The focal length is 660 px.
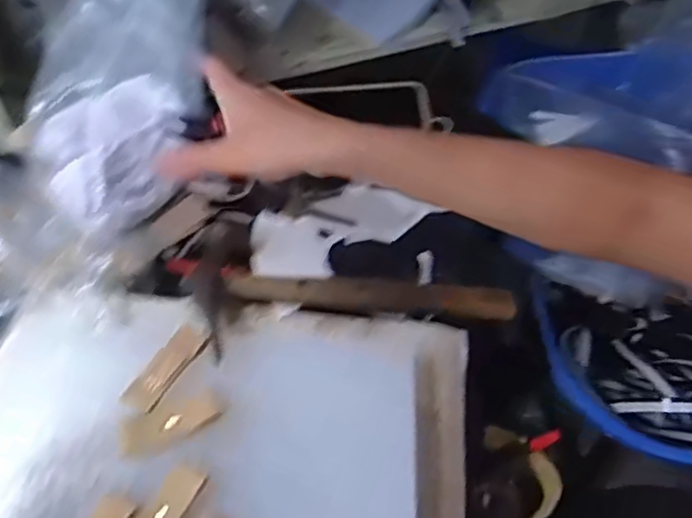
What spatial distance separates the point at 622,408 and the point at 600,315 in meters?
0.121

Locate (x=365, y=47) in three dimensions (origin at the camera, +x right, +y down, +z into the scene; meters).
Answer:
(0.020, -0.215, 0.671)

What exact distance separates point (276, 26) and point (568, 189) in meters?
0.354

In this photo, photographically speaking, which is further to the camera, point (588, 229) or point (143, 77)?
point (143, 77)

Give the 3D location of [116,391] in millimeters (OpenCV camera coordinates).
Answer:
(-140, 81, 401)

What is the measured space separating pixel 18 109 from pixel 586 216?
49.6 centimetres

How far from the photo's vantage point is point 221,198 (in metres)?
0.549

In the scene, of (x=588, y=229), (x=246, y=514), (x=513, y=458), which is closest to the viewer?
(x=246, y=514)

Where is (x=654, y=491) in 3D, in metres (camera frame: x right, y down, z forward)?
(0.224, 0.169, 0.481)

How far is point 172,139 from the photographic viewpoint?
46.1 centimetres

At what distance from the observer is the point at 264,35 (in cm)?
64.2

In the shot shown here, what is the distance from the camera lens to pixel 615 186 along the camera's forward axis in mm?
401

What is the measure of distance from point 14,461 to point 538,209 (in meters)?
0.349

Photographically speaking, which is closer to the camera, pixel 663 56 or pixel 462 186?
pixel 462 186

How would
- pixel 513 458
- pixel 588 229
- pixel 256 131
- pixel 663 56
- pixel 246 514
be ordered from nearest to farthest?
pixel 246 514
pixel 588 229
pixel 256 131
pixel 513 458
pixel 663 56

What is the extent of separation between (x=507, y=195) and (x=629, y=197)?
0.072 m

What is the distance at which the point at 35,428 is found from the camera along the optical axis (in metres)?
0.395

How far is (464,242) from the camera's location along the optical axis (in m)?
0.536

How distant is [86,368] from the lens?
1.361 ft

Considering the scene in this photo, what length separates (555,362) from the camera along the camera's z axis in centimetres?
55.8

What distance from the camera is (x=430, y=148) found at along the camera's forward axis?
0.424m

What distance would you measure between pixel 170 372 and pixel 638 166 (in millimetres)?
315

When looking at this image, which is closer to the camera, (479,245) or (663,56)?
(479,245)
